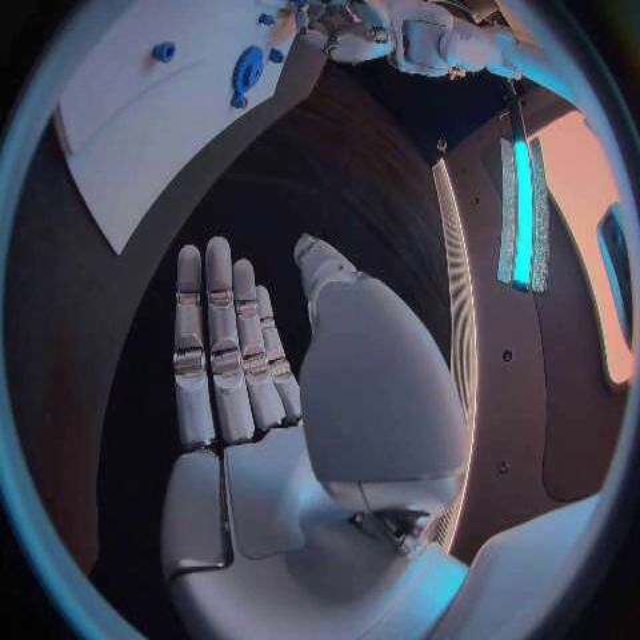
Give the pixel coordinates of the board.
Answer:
[120,147]

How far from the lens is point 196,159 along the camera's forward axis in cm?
18.3
